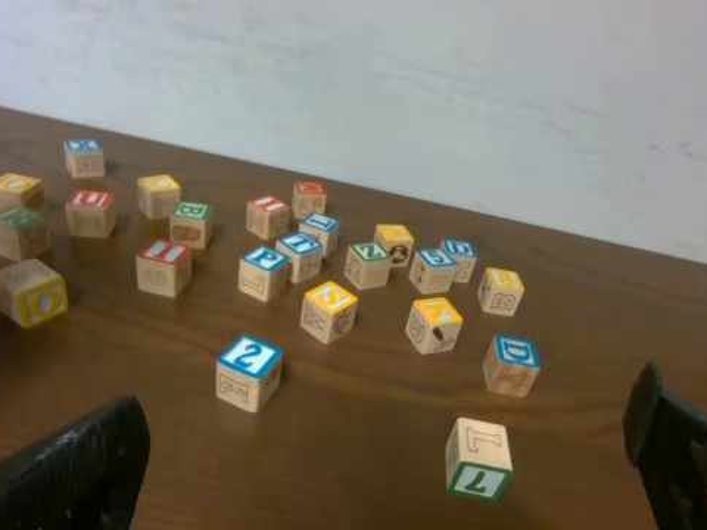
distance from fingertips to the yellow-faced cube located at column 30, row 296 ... 304 millimetres
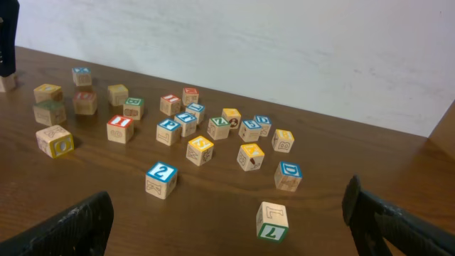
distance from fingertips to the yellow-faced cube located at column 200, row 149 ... 251 millimetres
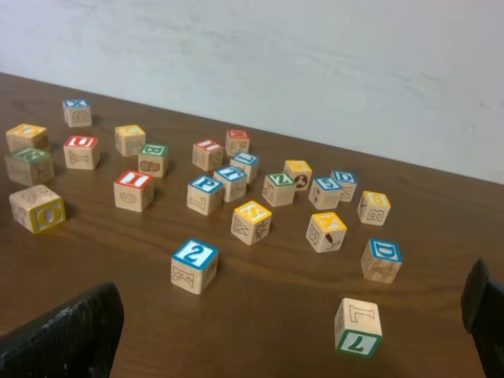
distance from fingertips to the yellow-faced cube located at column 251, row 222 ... 251 millimetres
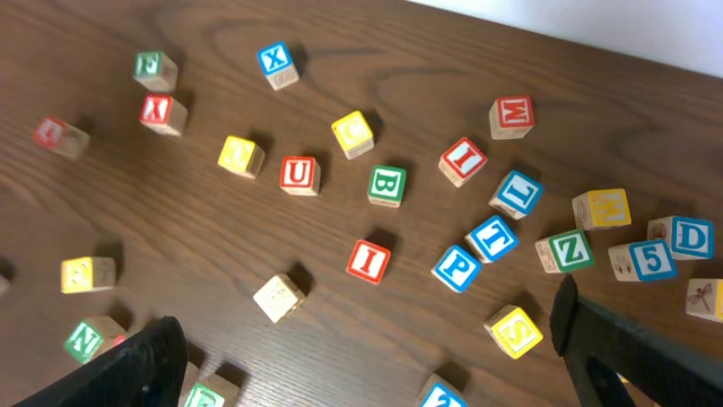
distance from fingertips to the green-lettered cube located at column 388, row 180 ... 240 millimetres
